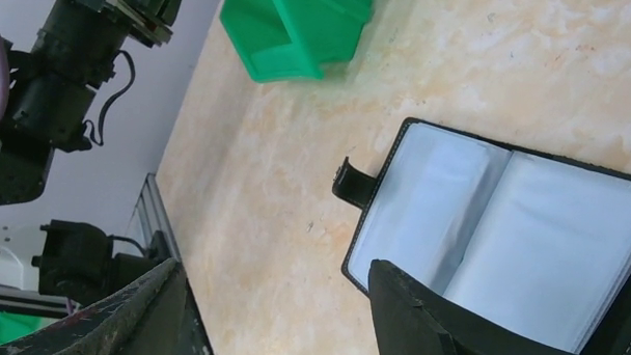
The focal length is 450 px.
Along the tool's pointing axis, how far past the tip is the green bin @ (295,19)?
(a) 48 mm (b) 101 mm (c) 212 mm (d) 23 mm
c
